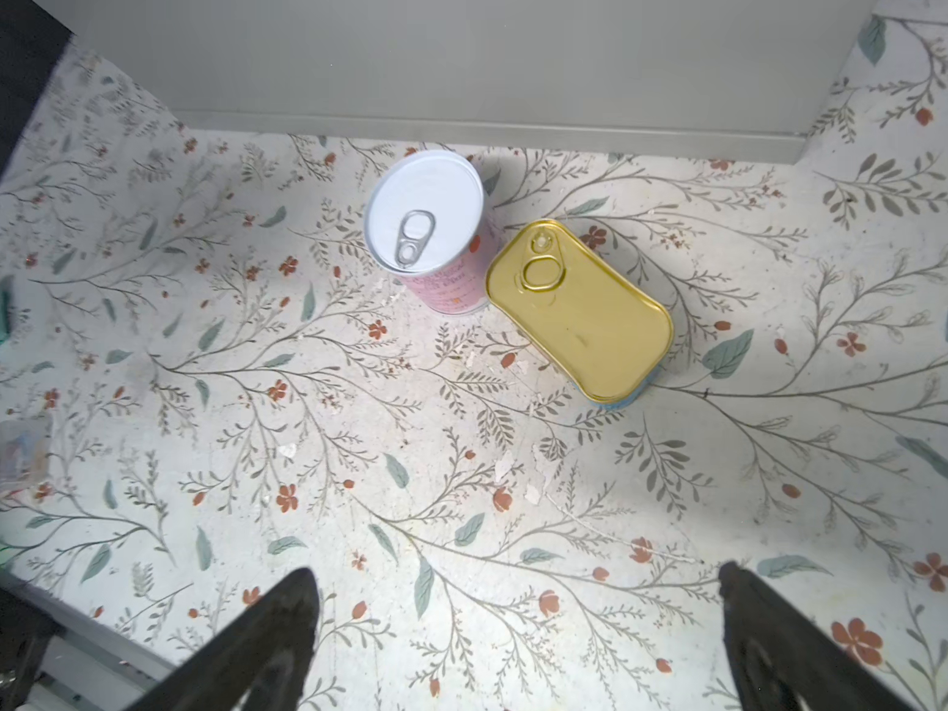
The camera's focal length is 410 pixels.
gripper tip distance to the gold tin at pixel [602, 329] - 5 in
the pink-labelled can from gripper fingertips - 7 in
